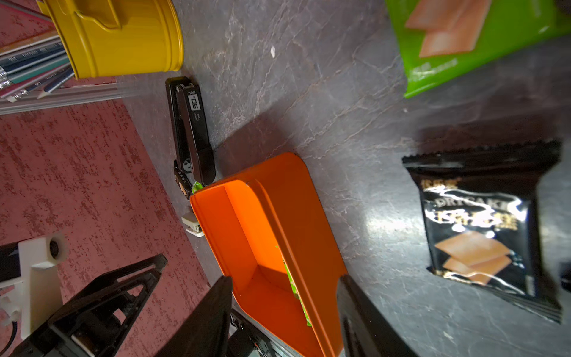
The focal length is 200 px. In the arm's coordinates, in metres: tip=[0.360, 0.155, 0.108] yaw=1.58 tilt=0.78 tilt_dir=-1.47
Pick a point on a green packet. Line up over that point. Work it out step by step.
Green packet: pixel (512, 29)
Where the gripper would land: (371, 198)
Gap right in the image ~ 0.036 m
Gap up in the image ~ 0.098 m
Image right, in the arm's axes = (cos(yaw), sin(yaw)) = (cos(1.58), sin(1.58)) = (-0.009, 1.000)
Image up, in the arm's axes = (-sin(yaw), cos(yaw)) = (-1.000, -0.009)
Move = gap right * image right + gap up * image up = 0.036 * (-0.009, 1.000) + 0.098 * (-1.000, -0.009) = (-0.098, 0.035) m
New position = tip + move = (0.360, 0.155) + (-0.098, 0.035) = (0.262, 0.190) m
Distance to move = sqrt((-0.098)**2 + 0.035**2) = 0.104 m
Lined up to begin with (within 0.02 m)? 0.104 >= 0.02, so no
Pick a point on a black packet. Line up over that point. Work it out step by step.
Black packet: pixel (476, 185)
Where the gripper would land: (371, 198)
Gap right in the image ~ 0.048 m
Gap up in the image ~ 0.040 m
Image right, in the arm's axes = (cos(yaw), sin(yaw)) = (cos(1.58), sin(1.58)) = (-0.009, 1.000)
Image up, in the arm's axes = (-sin(yaw), cos(yaw)) = (-1.000, -0.009)
Move = gap right * image right + gap up * image up = 0.048 * (-0.009, 1.000) + 0.040 * (-1.000, -0.009) = (-0.040, 0.048) m
New position = tip + move = (0.360, 0.155) + (-0.040, 0.048) = (0.320, 0.203) m
Distance to move = sqrt((-0.040)**2 + 0.048**2) = 0.062 m
Lined up to begin with (within 0.02 m)? 0.062 >= 0.02, so no
